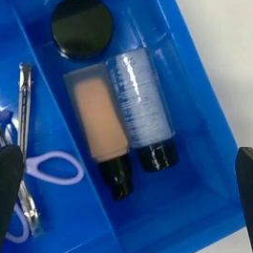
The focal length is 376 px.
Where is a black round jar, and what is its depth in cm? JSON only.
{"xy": [82, 26], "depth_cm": 26.7}
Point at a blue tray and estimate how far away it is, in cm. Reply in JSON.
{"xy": [158, 218], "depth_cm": 28.4}
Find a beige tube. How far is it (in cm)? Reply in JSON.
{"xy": [97, 123], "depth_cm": 26.9}
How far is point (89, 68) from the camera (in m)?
0.269
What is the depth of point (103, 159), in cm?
27.0
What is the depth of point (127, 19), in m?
0.300
